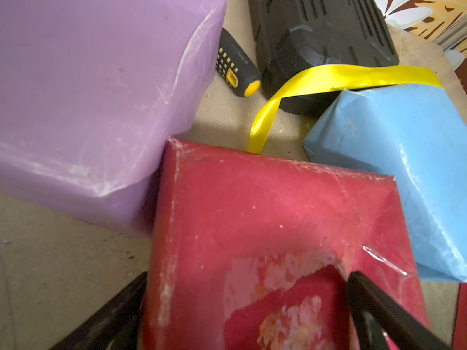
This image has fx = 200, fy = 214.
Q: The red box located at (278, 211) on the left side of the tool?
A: No
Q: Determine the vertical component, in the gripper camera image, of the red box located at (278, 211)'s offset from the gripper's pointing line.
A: Up by 3.7 centimeters
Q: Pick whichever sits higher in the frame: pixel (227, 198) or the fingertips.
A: Pixel (227, 198)
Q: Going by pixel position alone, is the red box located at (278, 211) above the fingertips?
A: Yes
